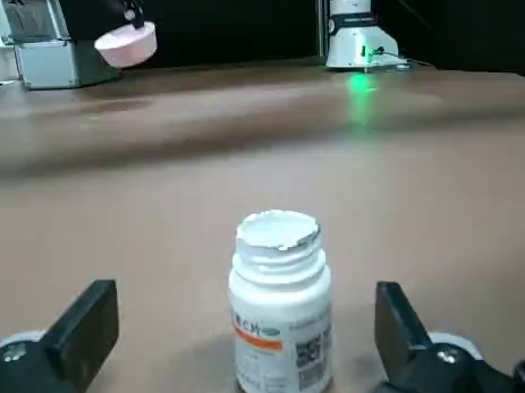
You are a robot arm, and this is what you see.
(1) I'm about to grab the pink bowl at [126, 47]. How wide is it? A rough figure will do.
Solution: ~9 cm
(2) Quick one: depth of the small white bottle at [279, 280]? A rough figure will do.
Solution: ~13 cm
